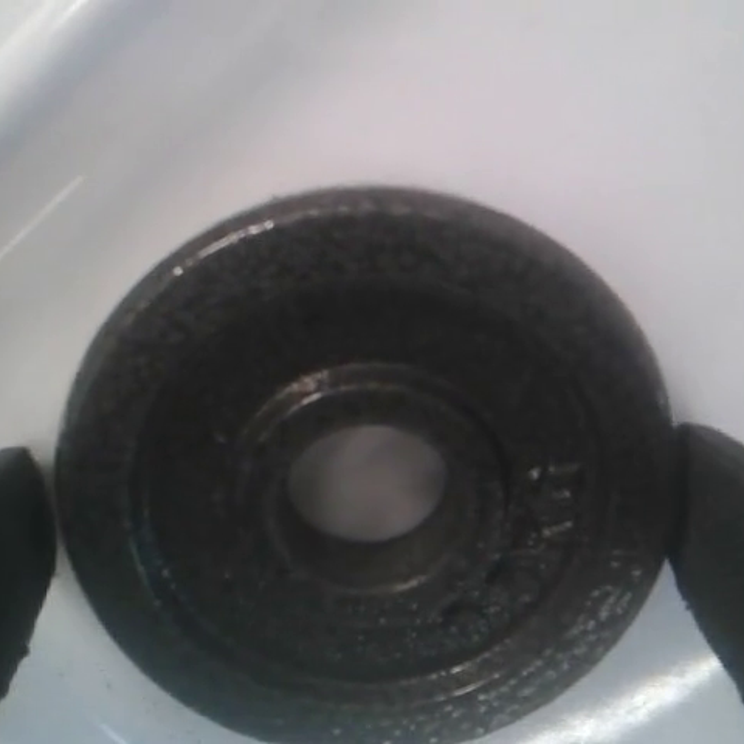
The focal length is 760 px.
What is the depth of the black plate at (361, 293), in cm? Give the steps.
True size ≈ 8.7 cm
Opposite edges: (56, 466), (675, 466)
Size in the image = 675 - 56 = 619 px
Distance from the camera = focal length · true size / size in the image = 760 · 8.7 / 619 = 10.7 cm
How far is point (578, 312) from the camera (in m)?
0.10
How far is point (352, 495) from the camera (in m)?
0.12
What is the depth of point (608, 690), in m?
0.13
